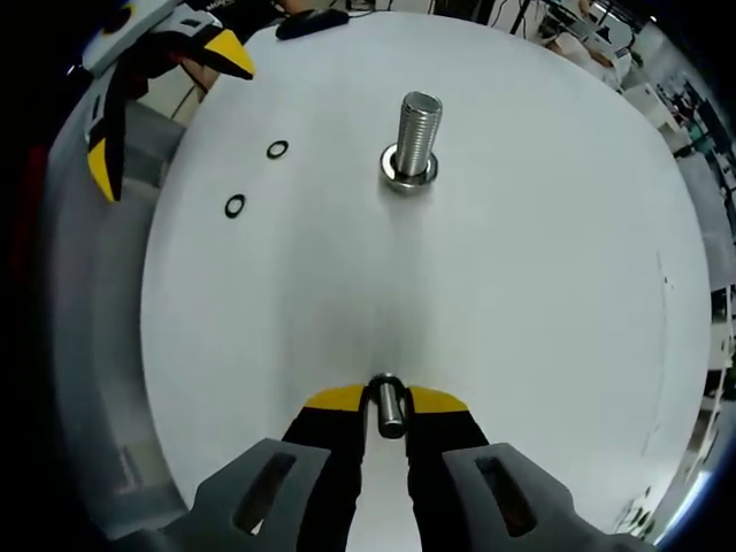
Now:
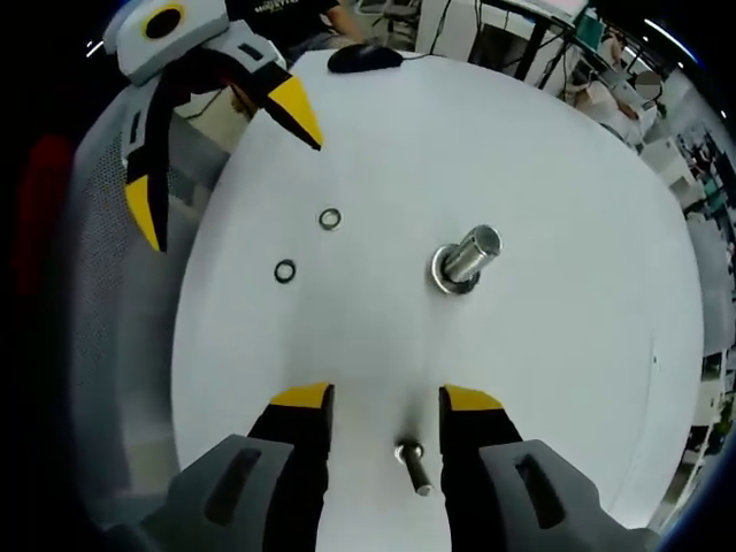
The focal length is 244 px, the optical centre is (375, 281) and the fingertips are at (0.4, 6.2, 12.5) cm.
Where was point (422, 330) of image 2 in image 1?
[381, 236]
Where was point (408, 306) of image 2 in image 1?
[362, 212]
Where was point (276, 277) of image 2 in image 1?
[226, 213]
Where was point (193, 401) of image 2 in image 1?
[164, 371]
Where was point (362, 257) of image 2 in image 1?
[310, 174]
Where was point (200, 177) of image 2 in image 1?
[161, 155]
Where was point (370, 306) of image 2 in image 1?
[321, 218]
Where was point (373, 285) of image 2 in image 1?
[322, 198]
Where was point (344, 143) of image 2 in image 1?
[290, 88]
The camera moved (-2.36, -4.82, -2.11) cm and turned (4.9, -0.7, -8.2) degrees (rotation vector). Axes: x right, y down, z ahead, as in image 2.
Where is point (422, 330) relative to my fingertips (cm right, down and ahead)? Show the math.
Match in image 1: (381, 236)
Lens distortion: small
Without the rotation = (381, 236) rotated by (-4.9, 0.7, 8.2) degrees = (389, 259)
Disparity in y = 259 - 330 = -71 px
Pixels from centre = 259 - 281 = -22 px
Depth = (focal length * move down - pixels from centre * move ahead) / disparity = (244 * (-4.82) - (-22) * (-2.11)) / (-71) = (-1176.08 - 46.42) / (-71) = -1222.5 / (-71) = 17.2 cm
Right of the camera = (x - centre x) * depth / focal length = (422 - 375) * 17.2 / 244 = 3.3 cm
Down from the camera = (y - centre y) * depth / focal length = (330 - 281) * 17.2 / 244 = 3.5 cm
Offset = (right, down, depth) - fingertips = (3.3, 3.5, 17.2) - (0.4, 6.2, 12.5) = (2.9, -2.7, 4.7) cm
Between the fingers? no
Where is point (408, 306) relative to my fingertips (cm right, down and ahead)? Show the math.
Match in image 1: (362, 212)
Lens distortion: small
Without the rotation = (362, 212) rotated by (-4.9, 0.7, 8.2) degrees = (374, 233)
Disparity in y = 233 - 306 = -73 px
Pixels from centre = 233 - 281 = -48 px
Depth = (focal length * move down - pixels from centre * move ahead) / disparity = (244 * (-4.82) - (-48) * (-2.11)) / (-73) = (-1176.08 - 101.28) / (-73) = -1277.36 / (-73) = 17.5 cm
Right of the camera = (x - centre x) * depth / focal length = (408 - 375) * 17.5 / 244 = 2.4 cm
Down from the camera = (y - centre y) * depth / focal length = (306 - 281) * 17.5 / 244 = 1.8 cm
Offset = (right, down, depth) - fingertips = (2.4, 1.8, 17.5) - (0.4, 6.2, 12.5) = (2.0, -4.4, 5.0) cm
Between the fingers? no
